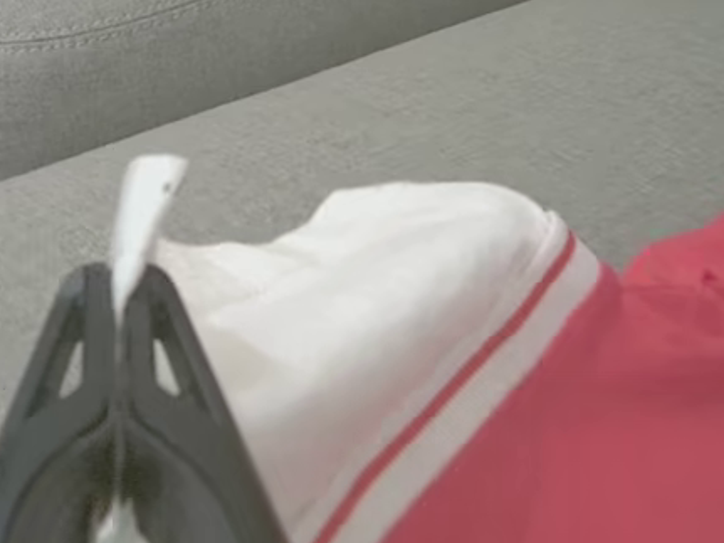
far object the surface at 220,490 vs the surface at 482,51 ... surface at 482,51
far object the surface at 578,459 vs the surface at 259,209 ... surface at 259,209
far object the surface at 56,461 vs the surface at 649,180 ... surface at 649,180
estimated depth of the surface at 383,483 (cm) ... 17.5
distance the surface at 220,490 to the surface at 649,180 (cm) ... 25.8
